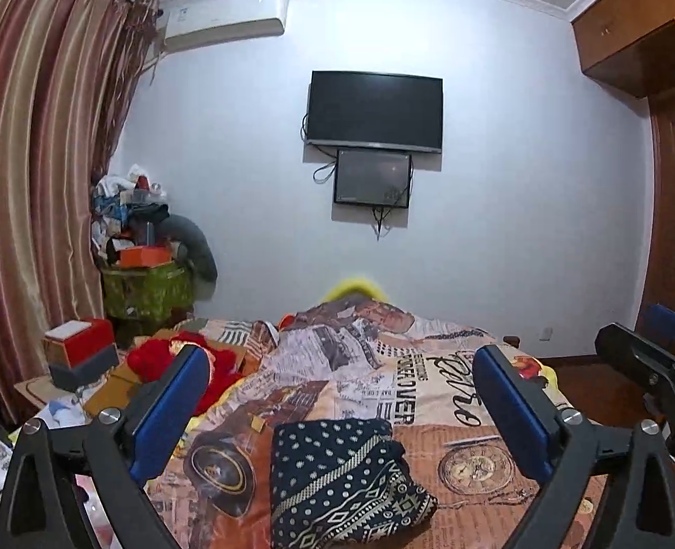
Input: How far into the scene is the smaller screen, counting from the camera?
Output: Maybe 162 cm.
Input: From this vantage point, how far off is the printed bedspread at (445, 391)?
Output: Roughly 65 cm from the viewpoint.
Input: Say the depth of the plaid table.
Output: I'd need a view that shows the plaid table, and this one doesn't.
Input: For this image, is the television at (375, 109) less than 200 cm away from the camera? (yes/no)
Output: Yes.
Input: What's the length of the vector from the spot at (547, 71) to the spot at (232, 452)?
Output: Estimated: 240 cm.
